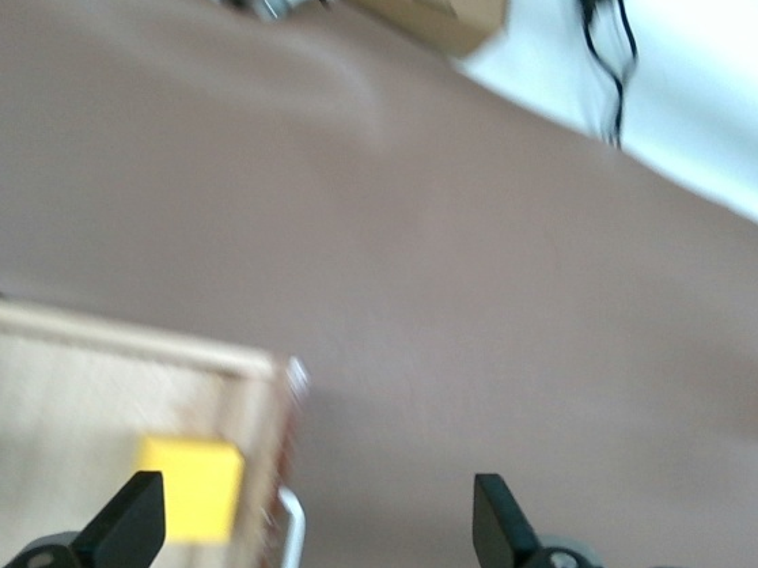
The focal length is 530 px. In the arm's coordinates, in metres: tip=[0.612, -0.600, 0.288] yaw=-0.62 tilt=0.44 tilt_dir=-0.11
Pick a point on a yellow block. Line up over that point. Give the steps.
Yellow block: at (192, 487)
Spot straight below the gripper: (227, 435)
Offset right in the picture: about -0.023 m
Offset up in the picture: about -0.026 m
Picture right, in the arm's axes = (cos(yaw), sin(yaw)) = (cos(-0.62), sin(-0.62)) = (0.814, -0.581)
Picture up, in the arm's axes = (-sin(yaw), cos(yaw)) = (0.581, 0.814)
Move = offset right * picture right + offset up * picture up = -0.023 * (0.814, -0.581) + (-0.026) * (0.581, 0.814) = (-0.034, -0.008) m
Target = tip + move = (0.612, -0.600) + (-0.034, -0.008) = (0.578, -0.608) m
Distance to move = sqrt((-0.034)^2 + (-0.008)^2) = 0.035 m
Lined up already (within 0.02 m)? 0.035 >= 0.02, so no
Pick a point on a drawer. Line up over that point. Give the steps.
Drawer: at (49, 392)
Spot straight below the gripper: (227, 435)
Offset right in the picture: about -0.102 m
Offset up in the picture: about 0.029 m
Picture right, in the arm's axes = (cos(yaw), sin(yaw)) = (cos(-0.62), sin(-0.62)) = (0.814, -0.581)
Picture up, in the arm's axes = (-sin(yaw), cos(yaw)) = (0.581, 0.814)
Move = offset right * picture right + offset up * picture up = -0.102 * (0.814, -0.581) + 0.029 * (0.581, 0.814) = (-0.066, 0.083) m
Target = tip + move = (0.612, -0.600) + (-0.066, 0.083) = (0.546, -0.517) m
Distance to move = sqrt((-0.066)^2 + 0.083^2) = 0.106 m
Lined up already (within 0.02 m)? 0.106 >= 0.02, so no
